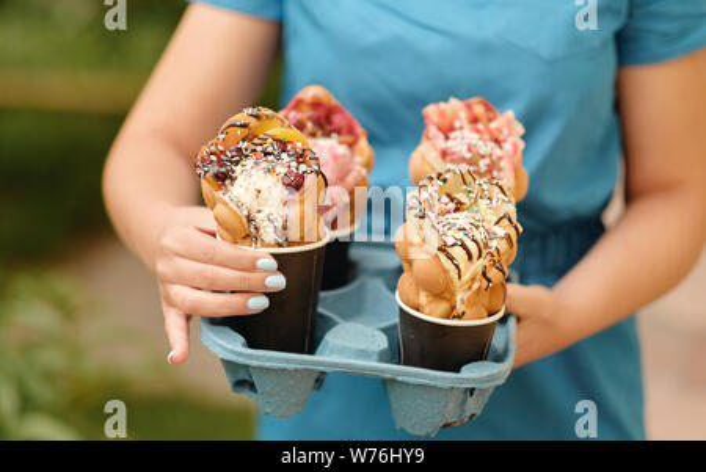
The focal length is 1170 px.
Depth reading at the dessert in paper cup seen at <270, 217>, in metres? 0.788 m
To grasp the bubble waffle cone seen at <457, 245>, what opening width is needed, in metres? 0.080 m
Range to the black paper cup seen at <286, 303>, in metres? 0.817 m
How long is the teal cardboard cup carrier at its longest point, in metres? 0.213 m
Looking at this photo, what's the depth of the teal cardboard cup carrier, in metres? 0.808 m
